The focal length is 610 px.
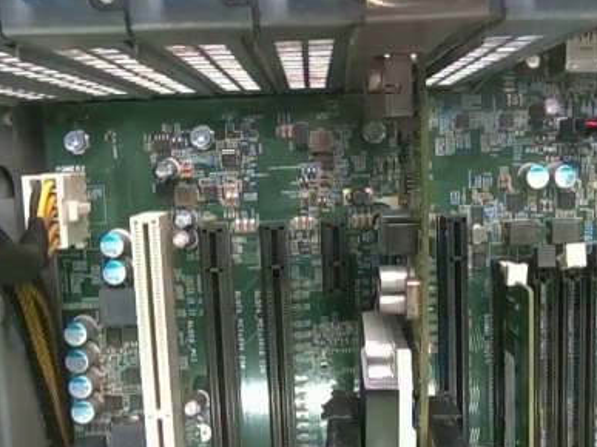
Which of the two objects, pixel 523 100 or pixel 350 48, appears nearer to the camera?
pixel 350 48

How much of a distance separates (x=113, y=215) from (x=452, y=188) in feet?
0.39

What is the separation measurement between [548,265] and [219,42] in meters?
0.13

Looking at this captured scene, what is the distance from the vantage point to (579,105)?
0.674ft

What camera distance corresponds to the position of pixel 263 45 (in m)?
0.12

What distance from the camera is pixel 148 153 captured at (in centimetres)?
21.2

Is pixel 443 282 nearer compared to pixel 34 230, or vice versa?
pixel 34 230

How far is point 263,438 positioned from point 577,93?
16.6 cm

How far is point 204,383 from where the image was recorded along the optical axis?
219 mm

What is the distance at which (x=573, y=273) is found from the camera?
8.03 inches

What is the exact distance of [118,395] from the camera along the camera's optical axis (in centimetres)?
22.0

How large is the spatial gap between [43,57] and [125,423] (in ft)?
0.47

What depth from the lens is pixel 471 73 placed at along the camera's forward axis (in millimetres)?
168

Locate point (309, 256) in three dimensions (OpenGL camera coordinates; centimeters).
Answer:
(0.4, -1.2, -21.4)

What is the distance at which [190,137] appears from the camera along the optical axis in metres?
0.21

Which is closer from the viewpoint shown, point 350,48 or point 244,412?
point 350,48

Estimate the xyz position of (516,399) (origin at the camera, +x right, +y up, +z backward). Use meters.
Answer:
(0.077, -0.063, -0.211)

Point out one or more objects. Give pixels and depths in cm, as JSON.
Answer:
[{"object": "gpu", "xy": [389, 406], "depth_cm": 13.3}, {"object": "motherboard", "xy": [279, 165], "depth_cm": 21.1}]
